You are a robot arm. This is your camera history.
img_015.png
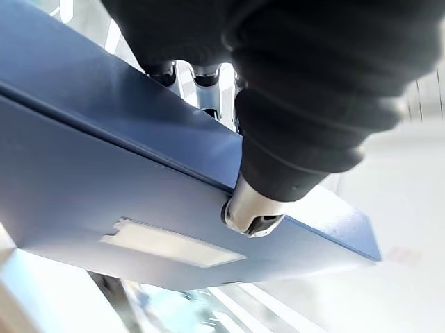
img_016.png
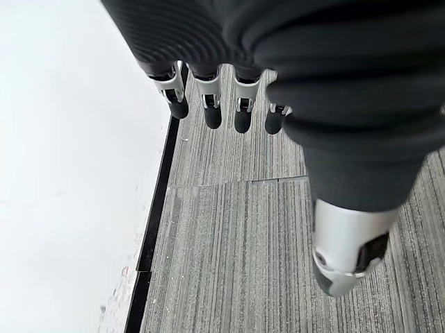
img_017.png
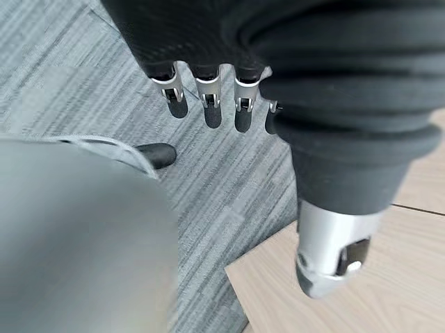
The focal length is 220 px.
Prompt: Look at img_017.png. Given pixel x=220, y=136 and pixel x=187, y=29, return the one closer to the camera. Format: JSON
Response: {"value": "pixel x=187, y=29"}

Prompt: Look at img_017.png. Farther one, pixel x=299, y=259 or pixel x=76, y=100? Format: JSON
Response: {"value": "pixel x=76, y=100"}

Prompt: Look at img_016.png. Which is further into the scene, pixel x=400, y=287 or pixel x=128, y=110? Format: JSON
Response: {"value": "pixel x=128, y=110"}

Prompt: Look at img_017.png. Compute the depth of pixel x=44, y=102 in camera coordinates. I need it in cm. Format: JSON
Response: {"value_cm": 50.6}

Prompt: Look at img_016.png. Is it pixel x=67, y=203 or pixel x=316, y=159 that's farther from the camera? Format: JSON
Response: {"value": "pixel x=67, y=203"}

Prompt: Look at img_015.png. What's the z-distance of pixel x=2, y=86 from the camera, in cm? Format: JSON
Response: {"value_cm": 6.7}

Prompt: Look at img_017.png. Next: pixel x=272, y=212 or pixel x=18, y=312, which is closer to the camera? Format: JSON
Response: {"value": "pixel x=18, y=312"}

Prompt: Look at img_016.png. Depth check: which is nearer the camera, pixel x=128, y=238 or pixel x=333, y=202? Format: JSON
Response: {"value": "pixel x=333, y=202"}

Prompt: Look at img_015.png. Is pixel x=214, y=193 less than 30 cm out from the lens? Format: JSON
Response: {"value": true}

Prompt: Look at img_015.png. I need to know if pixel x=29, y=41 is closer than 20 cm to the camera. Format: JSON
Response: {"value": true}

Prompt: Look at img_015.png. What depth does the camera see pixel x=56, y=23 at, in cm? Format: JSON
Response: {"value_cm": 8.9}

